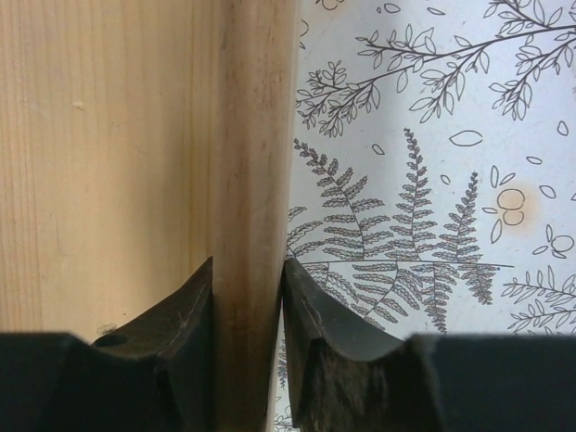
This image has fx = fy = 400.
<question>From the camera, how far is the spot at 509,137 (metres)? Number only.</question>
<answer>0.141</answer>
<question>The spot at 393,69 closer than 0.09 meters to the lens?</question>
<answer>no</answer>
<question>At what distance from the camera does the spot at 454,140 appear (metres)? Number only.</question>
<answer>0.142</answer>
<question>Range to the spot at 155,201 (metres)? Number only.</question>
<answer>0.151</answer>
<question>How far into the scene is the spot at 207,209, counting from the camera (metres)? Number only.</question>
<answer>0.150</answer>
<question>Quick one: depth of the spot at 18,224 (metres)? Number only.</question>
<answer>0.157</answer>
